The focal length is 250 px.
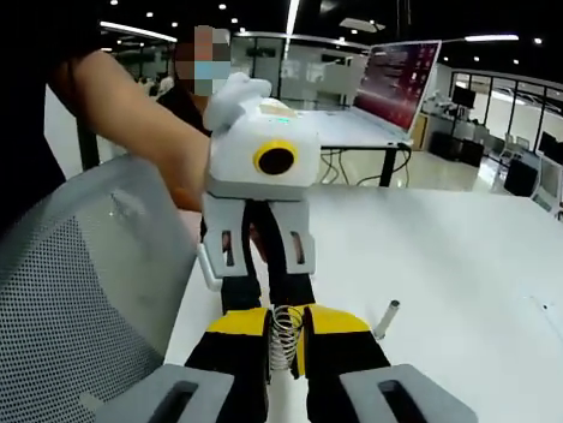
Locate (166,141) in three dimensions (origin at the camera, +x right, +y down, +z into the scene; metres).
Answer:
(-0.121, -0.073, 0.242)

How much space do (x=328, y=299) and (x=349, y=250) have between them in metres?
0.12

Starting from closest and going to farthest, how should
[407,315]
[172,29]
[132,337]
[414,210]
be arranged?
[132,337], [407,315], [414,210], [172,29]

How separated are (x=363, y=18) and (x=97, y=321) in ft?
18.36

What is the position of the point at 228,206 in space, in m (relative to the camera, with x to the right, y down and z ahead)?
(-0.038, -0.004, 0.181)

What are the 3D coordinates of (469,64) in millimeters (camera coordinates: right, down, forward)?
(4325, -3262, 3885)

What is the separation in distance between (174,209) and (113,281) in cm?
16.1

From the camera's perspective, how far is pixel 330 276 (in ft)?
1.15

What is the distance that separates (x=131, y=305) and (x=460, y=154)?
509.9 centimetres

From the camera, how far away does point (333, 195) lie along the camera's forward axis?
597 millimetres

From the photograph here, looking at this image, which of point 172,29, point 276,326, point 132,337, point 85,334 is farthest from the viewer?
point 172,29

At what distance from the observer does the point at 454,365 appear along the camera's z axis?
0.21 meters

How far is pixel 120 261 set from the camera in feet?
0.77

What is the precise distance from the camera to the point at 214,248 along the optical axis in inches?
6.44

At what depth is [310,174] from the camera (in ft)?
0.56

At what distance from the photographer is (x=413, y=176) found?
3012 millimetres

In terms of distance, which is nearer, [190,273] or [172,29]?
[190,273]

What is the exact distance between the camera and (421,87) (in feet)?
1.41

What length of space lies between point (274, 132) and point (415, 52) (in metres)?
0.54

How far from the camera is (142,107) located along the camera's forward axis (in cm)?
24.1

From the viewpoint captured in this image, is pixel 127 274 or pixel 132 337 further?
pixel 127 274

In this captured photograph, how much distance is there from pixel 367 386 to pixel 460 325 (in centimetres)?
32.0

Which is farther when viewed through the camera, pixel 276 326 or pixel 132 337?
pixel 132 337
